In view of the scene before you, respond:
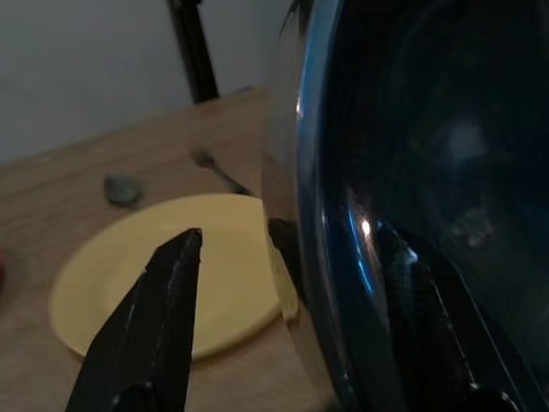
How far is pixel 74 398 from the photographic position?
6.4 cm

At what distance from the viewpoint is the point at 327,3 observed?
7.5cm

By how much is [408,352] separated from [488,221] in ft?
0.23

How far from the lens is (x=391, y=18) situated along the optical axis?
0.11m

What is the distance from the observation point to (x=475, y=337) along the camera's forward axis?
0.239 ft

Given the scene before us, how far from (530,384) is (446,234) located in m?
0.07

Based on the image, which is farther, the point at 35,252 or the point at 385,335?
the point at 35,252

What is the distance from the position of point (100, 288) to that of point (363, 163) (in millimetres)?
296

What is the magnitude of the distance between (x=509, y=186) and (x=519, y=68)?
1.35 inches

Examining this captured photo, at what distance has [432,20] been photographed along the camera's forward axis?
0.12 metres

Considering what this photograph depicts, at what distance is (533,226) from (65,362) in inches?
11.40

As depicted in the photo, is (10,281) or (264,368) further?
(10,281)

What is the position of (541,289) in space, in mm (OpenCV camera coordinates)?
(80, 25, 142)

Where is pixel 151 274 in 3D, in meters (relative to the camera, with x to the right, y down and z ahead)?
(-0.023, 0.013, 0.087)

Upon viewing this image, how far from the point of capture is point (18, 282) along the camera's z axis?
40.4cm

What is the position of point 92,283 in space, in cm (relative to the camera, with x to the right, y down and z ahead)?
(-14.4, 6.1, 36.2)

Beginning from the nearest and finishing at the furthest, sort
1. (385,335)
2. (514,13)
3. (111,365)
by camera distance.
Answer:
(111,365) < (385,335) < (514,13)

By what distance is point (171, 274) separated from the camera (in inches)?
3.40

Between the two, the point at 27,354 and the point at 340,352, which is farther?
the point at 27,354

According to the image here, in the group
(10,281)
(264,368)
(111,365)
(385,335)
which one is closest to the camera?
(111,365)

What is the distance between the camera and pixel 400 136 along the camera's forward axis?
12.4 cm

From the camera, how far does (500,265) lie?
140mm

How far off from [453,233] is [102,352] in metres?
0.10
